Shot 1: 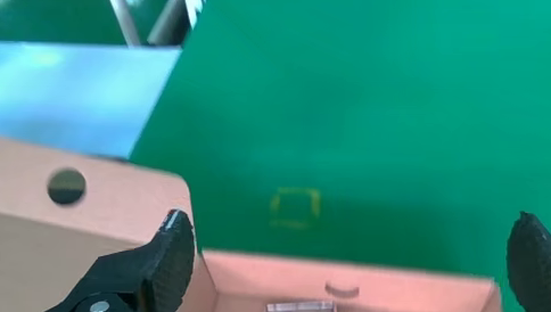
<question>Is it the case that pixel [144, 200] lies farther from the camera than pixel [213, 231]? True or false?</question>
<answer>false</answer>
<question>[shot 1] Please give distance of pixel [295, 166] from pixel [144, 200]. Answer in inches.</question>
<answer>About 5.5 inches apart.</answer>
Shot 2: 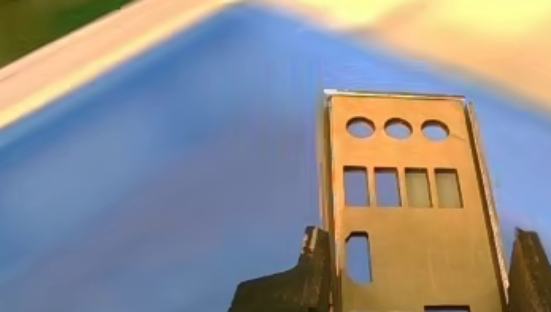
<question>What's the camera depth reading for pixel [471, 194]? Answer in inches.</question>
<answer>Depth: 6.8 inches.</answer>
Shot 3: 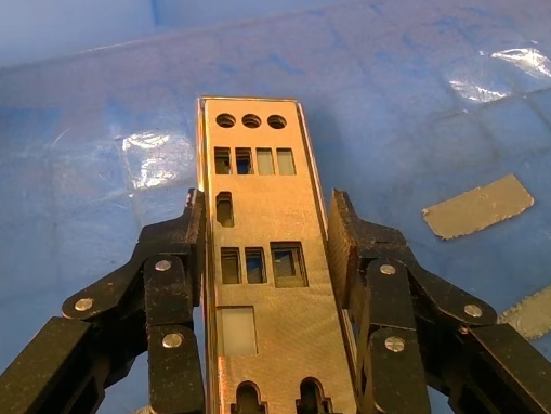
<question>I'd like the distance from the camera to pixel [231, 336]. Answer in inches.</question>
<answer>That's 5.3 inches.</answer>
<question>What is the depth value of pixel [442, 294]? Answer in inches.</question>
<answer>That's 4.6 inches.</answer>
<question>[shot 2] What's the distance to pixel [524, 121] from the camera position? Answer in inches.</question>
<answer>Maybe 13.5 inches.</answer>
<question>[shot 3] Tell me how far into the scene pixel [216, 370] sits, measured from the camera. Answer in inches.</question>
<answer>Close to 5.1 inches.</answer>
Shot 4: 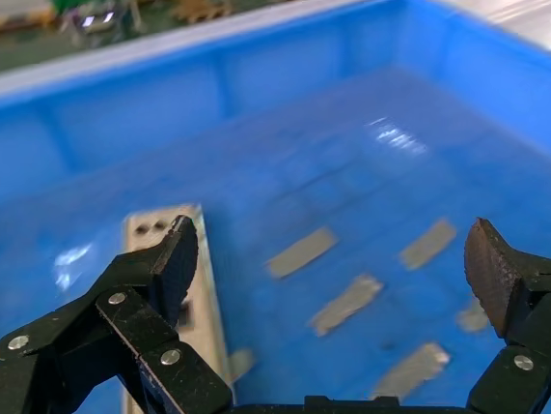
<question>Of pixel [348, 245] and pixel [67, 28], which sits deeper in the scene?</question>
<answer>It's pixel [67, 28].</answer>
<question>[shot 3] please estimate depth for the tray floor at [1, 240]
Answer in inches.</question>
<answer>Looks like 7.5 inches.</answer>
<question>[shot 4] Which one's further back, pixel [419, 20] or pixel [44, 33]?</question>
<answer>It would be pixel [44, 33].</answer>
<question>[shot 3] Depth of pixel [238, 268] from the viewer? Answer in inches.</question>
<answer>Close to 6.0 inches.</answer>
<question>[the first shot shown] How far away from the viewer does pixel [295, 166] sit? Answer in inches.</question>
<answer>About 15.4 inches.</answer>
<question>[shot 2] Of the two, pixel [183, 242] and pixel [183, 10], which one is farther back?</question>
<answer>Pixel [183, 10] is farther.</answer>
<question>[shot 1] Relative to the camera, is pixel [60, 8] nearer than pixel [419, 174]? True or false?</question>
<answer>false</answer>
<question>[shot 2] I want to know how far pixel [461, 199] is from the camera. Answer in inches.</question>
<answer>6.8 inches or so.</answer>
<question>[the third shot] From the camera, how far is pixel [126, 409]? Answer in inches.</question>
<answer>Roughly 6.2 inches from the viewpoint.</answer>
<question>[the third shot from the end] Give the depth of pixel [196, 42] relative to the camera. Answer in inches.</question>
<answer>The depth is 17.7 inches.</answer>
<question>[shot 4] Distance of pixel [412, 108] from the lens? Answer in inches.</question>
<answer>I'd estimate 15.3 inches.</answer>
